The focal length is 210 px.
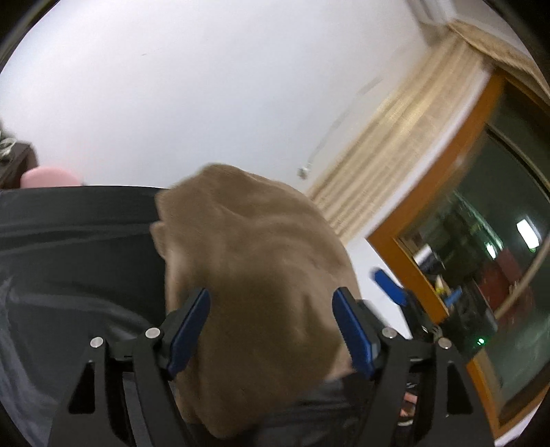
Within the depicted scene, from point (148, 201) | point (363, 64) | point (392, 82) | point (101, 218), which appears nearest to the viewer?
point (101, 218)

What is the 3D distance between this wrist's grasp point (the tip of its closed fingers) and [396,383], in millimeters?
95

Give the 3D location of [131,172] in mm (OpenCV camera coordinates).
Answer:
(-568, -258, 701)

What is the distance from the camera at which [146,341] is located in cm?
6.5

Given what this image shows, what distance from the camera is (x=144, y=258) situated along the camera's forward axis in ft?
0.85

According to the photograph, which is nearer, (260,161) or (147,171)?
(147,171)

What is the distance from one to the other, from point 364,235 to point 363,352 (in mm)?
1066

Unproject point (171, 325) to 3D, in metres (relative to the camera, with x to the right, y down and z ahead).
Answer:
(-0.044, 0.040, 0.080)

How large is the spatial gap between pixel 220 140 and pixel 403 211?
2.982 feet

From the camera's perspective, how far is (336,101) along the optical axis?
838 mm

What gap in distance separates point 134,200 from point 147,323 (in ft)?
0.74

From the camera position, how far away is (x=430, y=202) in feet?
2.80

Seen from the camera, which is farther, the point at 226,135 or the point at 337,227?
the point at 337,227

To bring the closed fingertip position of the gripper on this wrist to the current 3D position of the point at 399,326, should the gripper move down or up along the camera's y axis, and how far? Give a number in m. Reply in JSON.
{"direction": "down", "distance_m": 0.388}

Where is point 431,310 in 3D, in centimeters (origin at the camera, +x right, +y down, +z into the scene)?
(74.1, 34.5, 71.8)

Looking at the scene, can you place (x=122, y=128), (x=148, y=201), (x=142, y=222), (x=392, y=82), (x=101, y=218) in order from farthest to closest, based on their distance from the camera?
(x=392, y=82)
(x=122, y=128)
(x=148, y=201)
(x=142, y=222)
(x=101, y=218)

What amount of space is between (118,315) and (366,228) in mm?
1086

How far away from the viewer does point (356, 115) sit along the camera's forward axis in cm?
92.7

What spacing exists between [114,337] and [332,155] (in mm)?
1158

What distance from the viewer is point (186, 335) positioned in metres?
0.08

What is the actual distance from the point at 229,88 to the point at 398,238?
103.7 centimetres

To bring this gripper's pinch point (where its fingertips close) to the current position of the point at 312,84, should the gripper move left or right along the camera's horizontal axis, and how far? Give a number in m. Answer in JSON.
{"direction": "right", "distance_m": 0.183}

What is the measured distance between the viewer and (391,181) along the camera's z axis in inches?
33.44

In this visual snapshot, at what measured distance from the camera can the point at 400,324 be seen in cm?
78.1

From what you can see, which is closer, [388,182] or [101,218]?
[101,218]

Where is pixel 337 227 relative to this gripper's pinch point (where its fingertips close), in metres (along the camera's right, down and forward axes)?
(0.327, -0.075, 0.876)

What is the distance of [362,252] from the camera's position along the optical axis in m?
1.01
